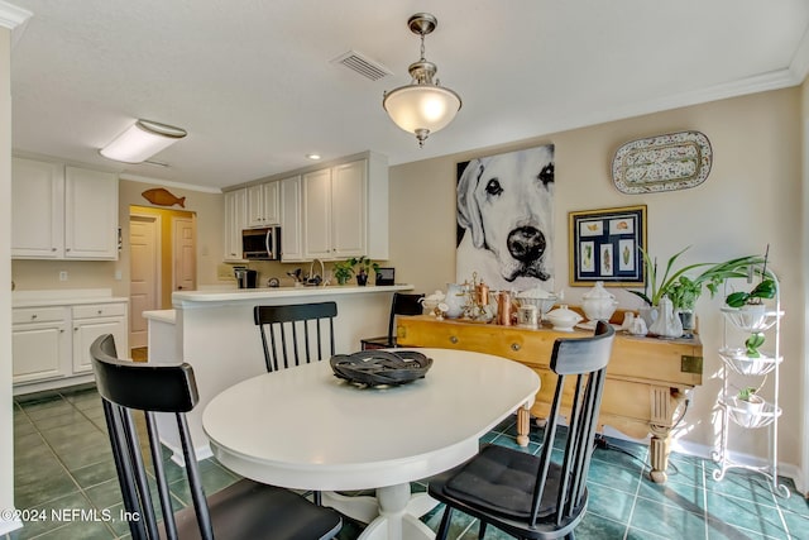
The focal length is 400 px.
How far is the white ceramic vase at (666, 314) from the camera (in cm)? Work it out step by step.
Edge pixels: (665, 295), (665, 337)
Actual span: about 22.9 cm
Span in pixels = 337 - 295 = 42 px
Depth = focal length * actual span / span in pixels = 400 * 22.9 / 42 = 218.1 cm
